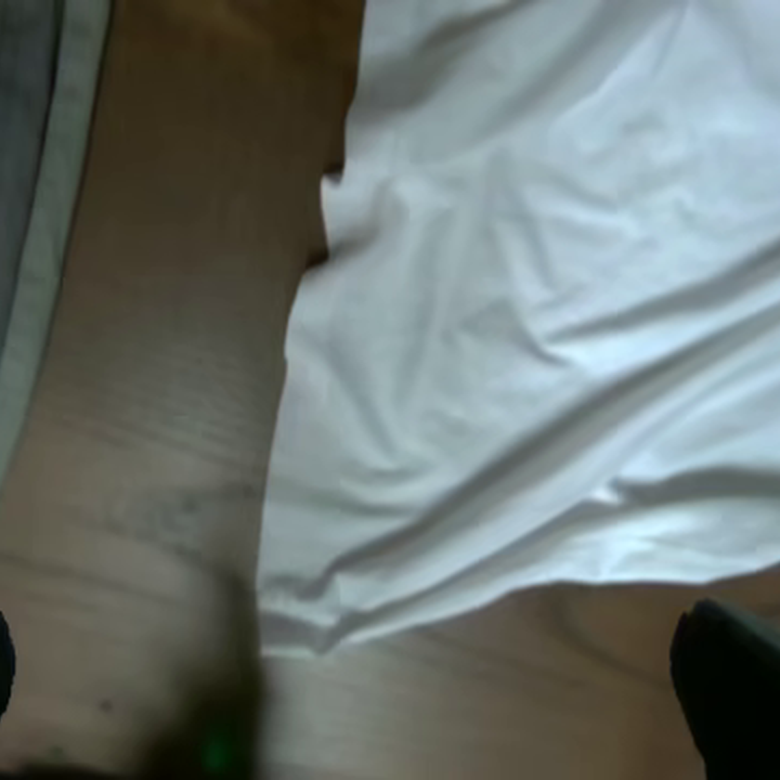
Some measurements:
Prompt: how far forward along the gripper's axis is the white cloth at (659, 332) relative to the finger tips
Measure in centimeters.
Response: Estimated 22.7 centimeters.

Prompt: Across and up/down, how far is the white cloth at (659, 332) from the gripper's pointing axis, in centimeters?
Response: Move the gripper 14.2 centimeters to the right and 4.4 centimeters down.

